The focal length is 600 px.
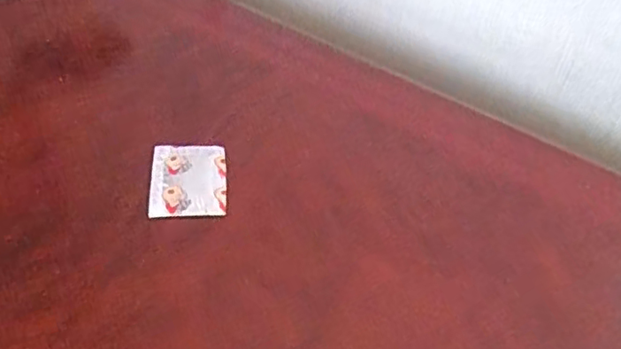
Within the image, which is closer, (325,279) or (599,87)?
(325,279)

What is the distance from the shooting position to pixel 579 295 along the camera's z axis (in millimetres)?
313

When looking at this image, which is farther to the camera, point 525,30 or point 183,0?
point 183,0

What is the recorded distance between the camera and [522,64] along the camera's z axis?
47.4 cm

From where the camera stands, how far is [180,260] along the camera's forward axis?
0.309 metres

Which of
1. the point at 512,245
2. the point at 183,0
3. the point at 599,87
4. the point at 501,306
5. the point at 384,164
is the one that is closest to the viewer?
the point at 501,306

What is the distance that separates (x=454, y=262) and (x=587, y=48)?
0.760 feet

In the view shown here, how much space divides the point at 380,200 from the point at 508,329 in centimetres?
10.3

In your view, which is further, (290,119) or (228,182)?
(290,119)

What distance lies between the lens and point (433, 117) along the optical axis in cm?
41.7

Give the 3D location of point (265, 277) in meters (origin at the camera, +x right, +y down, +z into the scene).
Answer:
(-0.023, 0.053, 0.308)

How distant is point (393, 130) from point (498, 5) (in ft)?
0.510

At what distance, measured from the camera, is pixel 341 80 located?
0.445 meters

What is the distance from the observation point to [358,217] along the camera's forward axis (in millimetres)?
345

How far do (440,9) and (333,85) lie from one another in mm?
141

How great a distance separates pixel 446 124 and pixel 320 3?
0.231m

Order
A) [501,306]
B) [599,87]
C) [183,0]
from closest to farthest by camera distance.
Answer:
[501,306] → [599,87] → [183,0]

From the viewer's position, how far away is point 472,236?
1.085ft

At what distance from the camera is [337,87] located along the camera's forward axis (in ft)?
1.435

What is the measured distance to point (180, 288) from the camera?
296 millimetres

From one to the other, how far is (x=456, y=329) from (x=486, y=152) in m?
0.145

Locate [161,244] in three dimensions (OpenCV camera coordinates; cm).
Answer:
(-7.9, 3.7, 31.7)

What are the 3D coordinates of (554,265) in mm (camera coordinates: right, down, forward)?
(133, 49, 324)
